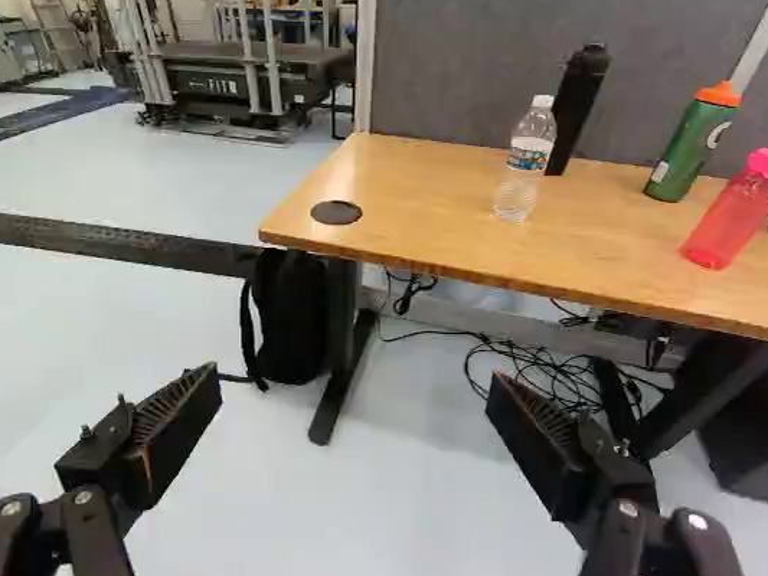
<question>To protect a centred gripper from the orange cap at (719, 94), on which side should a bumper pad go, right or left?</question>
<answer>right</answer>
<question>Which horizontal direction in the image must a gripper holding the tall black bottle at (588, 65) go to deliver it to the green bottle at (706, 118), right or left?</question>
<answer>right</answer>
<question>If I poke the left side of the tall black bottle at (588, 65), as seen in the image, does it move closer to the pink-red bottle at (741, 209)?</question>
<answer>yes</answer>
